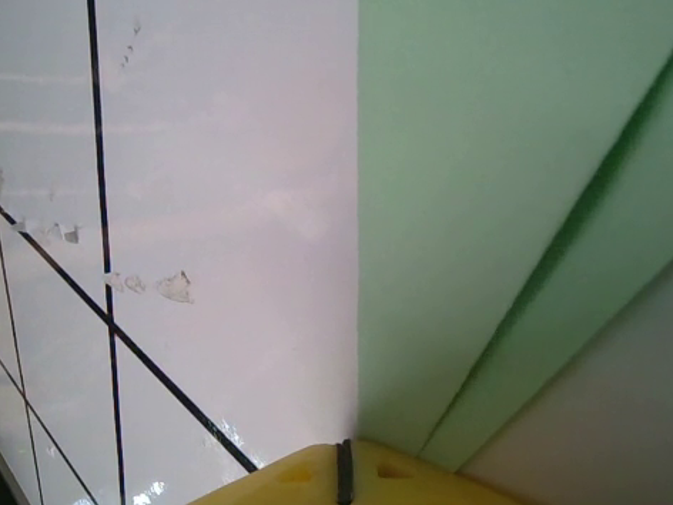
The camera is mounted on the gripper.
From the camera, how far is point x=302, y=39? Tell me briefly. Around 3.1 inches.
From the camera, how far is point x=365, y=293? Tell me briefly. Around 3.2 inches.
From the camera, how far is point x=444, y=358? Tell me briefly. Around 2.9 inches.
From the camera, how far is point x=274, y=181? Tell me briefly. Around 3.6 inches.
